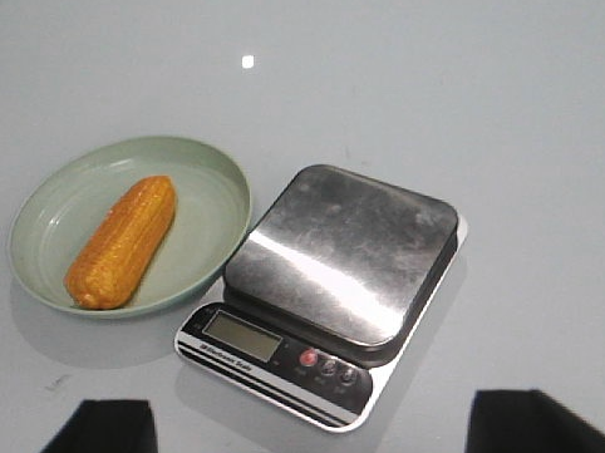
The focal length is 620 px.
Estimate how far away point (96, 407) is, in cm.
10.5
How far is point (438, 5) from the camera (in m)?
0.71
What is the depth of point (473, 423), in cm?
10.9
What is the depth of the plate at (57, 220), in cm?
48.7
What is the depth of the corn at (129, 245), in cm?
46.8
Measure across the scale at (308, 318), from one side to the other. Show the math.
Real size ≈ 13.9 cm
Opposite edges: (244, 242), (412, 332)
Size in the image = √((412 − 244)² + (332 − 242)²) = 191 px
